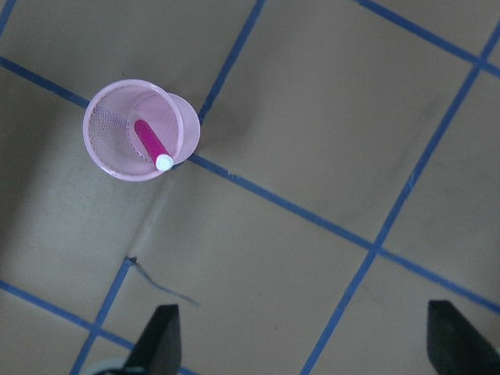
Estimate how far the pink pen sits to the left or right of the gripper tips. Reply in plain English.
The horizontal offset in the image from the tool tip to the pink pen is 10.4 centimetres left.
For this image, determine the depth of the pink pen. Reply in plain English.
Relative to the camera, the pink pen sits at a depth of 34.3 centimetres.
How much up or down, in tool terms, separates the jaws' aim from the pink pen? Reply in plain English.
To bring the jaws onto the pink pen vertically in the wrist view, the gripper should travel 4.0 centimetres up.
